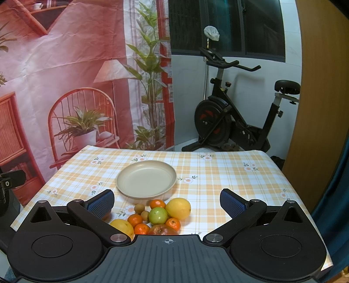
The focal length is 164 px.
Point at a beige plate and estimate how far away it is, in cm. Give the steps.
Pixel: (147, 179)
Opposite edges: (116, 180), (176, 180)
Apparent size = 176 − 116 = 60 px
Real size ≈ 19.9 cm
Distance from the camera = focal length × real size ÷ apparent size = 164 × 19.9 ÷ 60 = 54.4 cm
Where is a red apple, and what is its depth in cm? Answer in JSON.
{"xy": [162, 230], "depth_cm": 30.7}
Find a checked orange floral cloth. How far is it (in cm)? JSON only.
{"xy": [218, 174], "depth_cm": 55.0}
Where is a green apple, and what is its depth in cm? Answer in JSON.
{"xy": [158, 216], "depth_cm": 36.6}
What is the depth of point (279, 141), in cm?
125.2
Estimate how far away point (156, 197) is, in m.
0.449
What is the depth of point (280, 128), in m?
1.202
